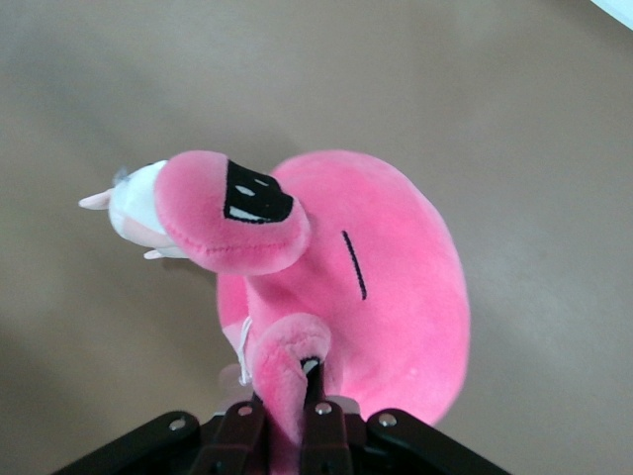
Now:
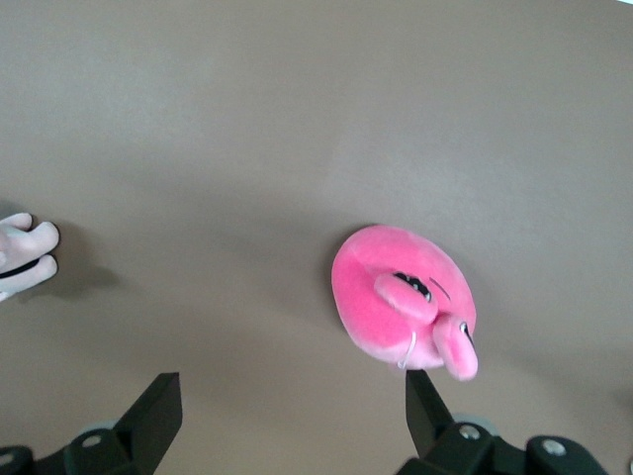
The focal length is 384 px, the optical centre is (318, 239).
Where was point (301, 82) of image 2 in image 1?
[543, 177]
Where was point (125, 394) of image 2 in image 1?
[227, 393]
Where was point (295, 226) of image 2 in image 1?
[474, 310]
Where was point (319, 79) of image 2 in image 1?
[563, 182]
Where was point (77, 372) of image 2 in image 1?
[189, 352]
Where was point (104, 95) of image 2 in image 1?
[335, 106]
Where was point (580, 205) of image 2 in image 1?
out of view
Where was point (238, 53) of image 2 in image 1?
[491, 123]
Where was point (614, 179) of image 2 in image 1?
out of view
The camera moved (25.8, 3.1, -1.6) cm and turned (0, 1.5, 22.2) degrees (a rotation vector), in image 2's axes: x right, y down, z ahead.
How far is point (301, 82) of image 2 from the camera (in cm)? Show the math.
Same point in image 1: (543, 177)
Lens distortion: small
Corrected for the turn = (543, 177) rotated by (0, -1.5, -22.2) degrees = (491, 100)
Disparity in x = 491 - 301 = 190 px
Pixels from centre = 491 - 318 = 173 px
Depth = (focal length * move right - pixels from centre * move ahead) / disparity = (384 * 25.8 - 173 * (-1.6)) / 190 = (9907.2 - (-276.8)) / 190 = 10184 / 190 = 53.6 cm
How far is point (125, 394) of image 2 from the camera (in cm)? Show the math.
Same point in image 1: (227, 393)
Lens distortion: small
Corrected for the turn = (227, 393) rotated by (0, -1.5, -22.2) degrees = (282, 419)
Disparity in x = 282 - 125 = 157 px
Pixels from centre = 282 - 318 = -36 px
Depth = (focal length * move right - pixels from centre * move ahead) / disparity = (384 * 25.8 - (-36) * (-1.6)) / 157 = (9907.2 - 57.6) / 157 = 9849.6 / 157 = 62.7 cm
